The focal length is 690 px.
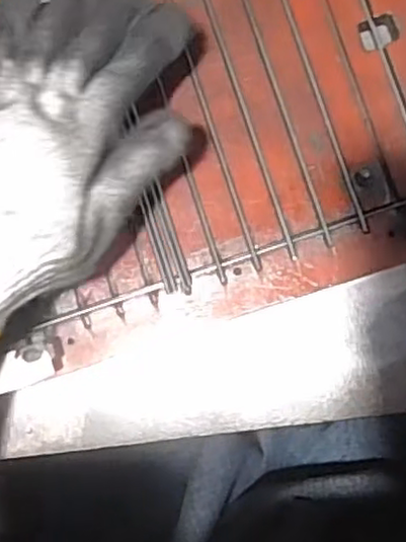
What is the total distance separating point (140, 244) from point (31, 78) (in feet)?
0.340

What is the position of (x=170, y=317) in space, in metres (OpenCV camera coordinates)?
(-0.018, 0.026, 0.383)

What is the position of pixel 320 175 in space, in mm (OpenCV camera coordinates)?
(64, -51, 380)

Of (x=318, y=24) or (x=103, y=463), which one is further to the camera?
(x=103, y=463)

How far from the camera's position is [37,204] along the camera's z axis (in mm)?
320

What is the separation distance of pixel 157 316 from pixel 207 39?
158 mm

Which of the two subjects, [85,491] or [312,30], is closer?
[312,30]

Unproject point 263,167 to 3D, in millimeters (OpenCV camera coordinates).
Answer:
(33, -56, 384)

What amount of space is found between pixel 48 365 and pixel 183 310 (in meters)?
0.080

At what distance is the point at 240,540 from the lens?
0.456 meters

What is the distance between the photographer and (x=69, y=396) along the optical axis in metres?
0.396

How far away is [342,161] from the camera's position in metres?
0.380

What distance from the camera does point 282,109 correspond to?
1.268 ft

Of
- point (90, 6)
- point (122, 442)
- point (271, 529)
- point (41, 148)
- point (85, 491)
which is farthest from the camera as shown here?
point (85, 491)

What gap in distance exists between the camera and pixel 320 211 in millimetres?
378

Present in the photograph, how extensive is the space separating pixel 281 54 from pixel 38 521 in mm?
393

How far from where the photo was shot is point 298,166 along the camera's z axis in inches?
15.04

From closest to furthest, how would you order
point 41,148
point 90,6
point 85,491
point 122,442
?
point 41,148 → point 90,6 → point 122,442 → point 85,491

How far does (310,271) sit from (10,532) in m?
0.345

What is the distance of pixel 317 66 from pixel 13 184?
0.593 ft

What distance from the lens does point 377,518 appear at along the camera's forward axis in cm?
43.8

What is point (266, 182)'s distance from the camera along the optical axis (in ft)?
1.255

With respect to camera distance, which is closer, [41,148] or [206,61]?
[41,148]
